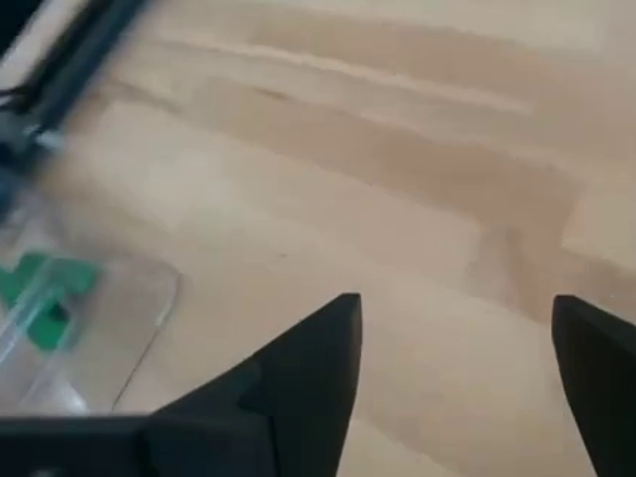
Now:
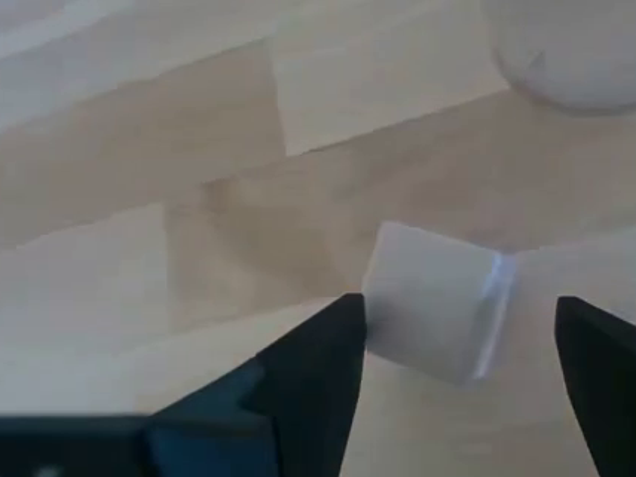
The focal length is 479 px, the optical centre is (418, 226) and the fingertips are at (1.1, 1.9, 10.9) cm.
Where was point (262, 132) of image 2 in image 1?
[554, 224]
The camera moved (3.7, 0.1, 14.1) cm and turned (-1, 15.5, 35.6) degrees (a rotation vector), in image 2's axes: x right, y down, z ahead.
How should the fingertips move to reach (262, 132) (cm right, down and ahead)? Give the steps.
In image 1: (554, 224)
Lens distortion: small
Corrected for the turn = (554, 224) rotated by (1, -15.5, -35.6) degrees = (401, 178)
Parallax in x = 401 − 262 = 139 px
Pixels from centre = 401 − 418 = -17 px
Depth = (focal length × move right − pixels from centre × move ahead) ÷ parallax = (479 × 3.7 − (-17) × 14.1) ÷ 139 = (1772.3 − (-239.7)) ÷ 139 = 2012 ÷ 139 = 14.5 cm
Right of the camera = (x − centre x) × depth ÷ focal length = (262 − 418) × 14.5 ÷ 479 = -4.7 cm
Down from the camera = (y − centre y) × depth ÷ focal length = (132 − 226) × 14.5 ÷ 479 = -2.8 cm
Offset = (right, down, depth) − fingertips = (-4.7, -2.8, 14.5) − (1.1, 1.9, 10.9) = (-5.8, -4.7, 3.6) cm
Between the fingers? no
